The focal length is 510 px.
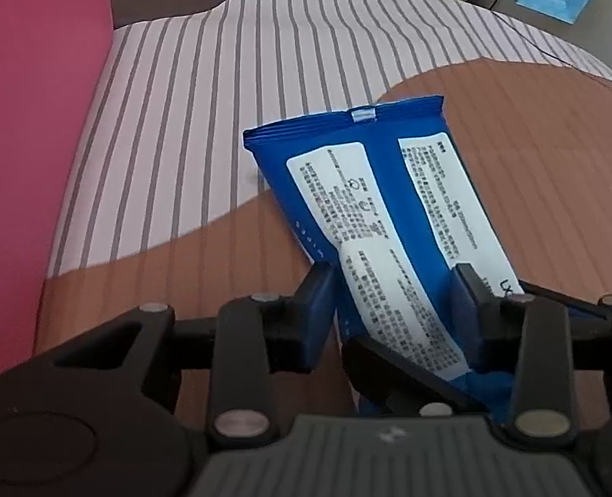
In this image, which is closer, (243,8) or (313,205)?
(313,205)

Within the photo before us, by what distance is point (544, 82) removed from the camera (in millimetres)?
269

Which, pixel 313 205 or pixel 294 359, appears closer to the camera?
pixel 294 359

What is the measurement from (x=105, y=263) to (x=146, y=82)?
10.8cm

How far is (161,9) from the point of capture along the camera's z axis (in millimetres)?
289

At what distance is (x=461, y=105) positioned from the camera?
0.246m

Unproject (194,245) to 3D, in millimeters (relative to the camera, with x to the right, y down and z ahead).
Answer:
(-41, 0, 187)

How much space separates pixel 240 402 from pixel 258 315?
3.2cm

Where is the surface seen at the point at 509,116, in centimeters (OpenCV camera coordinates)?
(10.6, -6.7, 24.6)

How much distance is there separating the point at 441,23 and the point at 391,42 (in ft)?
0.183

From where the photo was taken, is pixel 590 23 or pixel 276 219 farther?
pixel 590 23

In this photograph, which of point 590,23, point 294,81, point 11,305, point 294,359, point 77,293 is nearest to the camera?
point 294,359

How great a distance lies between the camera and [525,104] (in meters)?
0.253

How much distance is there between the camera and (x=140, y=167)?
0.681 feet

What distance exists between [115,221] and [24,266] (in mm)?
48

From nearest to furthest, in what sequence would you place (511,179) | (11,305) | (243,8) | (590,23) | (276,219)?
(11,305)
(276,219)
(511,179)
(243,8)
(590,23)

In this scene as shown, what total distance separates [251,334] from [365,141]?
10.3 cm

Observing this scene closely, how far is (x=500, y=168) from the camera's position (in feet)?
0.727

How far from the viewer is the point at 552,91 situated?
10.42 inches

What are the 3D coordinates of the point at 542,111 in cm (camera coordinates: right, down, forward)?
(12.8, -7.3, 25.1)

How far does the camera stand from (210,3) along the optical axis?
29.8 cm

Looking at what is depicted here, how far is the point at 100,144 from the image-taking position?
21.0 cm

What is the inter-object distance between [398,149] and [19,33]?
0.441ft
